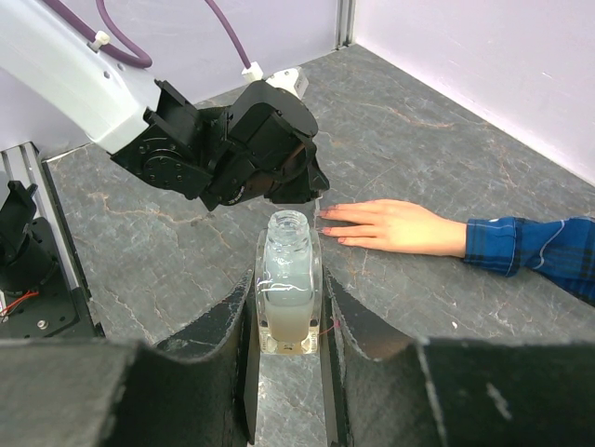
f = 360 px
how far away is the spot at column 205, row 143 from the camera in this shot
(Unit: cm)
33.6
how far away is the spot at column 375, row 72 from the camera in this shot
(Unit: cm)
77.5
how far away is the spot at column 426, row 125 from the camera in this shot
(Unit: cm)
65.7
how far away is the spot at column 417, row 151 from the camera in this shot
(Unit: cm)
61.5
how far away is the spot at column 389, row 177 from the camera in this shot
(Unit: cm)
57.9
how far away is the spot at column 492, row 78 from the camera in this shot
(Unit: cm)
64.6
